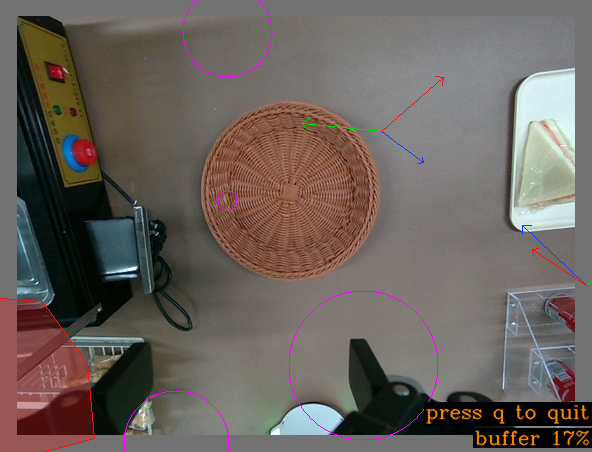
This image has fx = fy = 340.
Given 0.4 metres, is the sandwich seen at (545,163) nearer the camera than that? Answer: No.
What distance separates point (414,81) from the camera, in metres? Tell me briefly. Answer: Depth: 0.554 metres.
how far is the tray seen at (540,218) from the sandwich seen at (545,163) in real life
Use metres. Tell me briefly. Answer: Around 0.097 metres.
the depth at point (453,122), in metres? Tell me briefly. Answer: 0.568 metres, roughly.
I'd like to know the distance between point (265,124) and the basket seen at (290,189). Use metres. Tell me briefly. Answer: Around 0.116 metres, point to point.
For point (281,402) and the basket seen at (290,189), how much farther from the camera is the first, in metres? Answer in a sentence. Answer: It's 0.128 metres deeper.
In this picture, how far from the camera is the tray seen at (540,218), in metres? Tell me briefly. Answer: Roughly 0.602 metres from the viewpoint.
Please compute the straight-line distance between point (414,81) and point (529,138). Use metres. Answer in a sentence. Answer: They're about 0.219 metres apart.
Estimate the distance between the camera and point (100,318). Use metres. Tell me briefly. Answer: Roughly 0.565 metres from the viewpoint.
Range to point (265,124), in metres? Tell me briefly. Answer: Close to 0.548 metres.
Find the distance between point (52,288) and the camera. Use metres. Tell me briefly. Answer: Somewhere near 0.507 metres.
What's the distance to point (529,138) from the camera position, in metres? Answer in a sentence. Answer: The camera is 0.567 metres from point (529,138).
